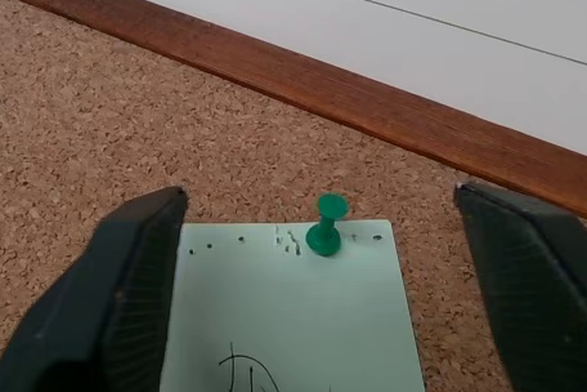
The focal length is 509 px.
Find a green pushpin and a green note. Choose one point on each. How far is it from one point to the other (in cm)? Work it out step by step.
Green pushpin: pixel (324, 225), depth ≈ 11.2 cm
Green note: pixel (299, 361), depth ≈ 10.0 cm
Offset across the image ≈ 2.6 cm
Depth offset = 11.2 - 10.0 = 1.2 cm
Total distance = sqrt(offset across the image^2 + depth offset^2) = sqrt(2.6^2 + 1.2^2) = 2.9 cm
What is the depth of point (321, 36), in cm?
17.8
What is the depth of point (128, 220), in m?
0.084
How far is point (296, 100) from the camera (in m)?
0.141
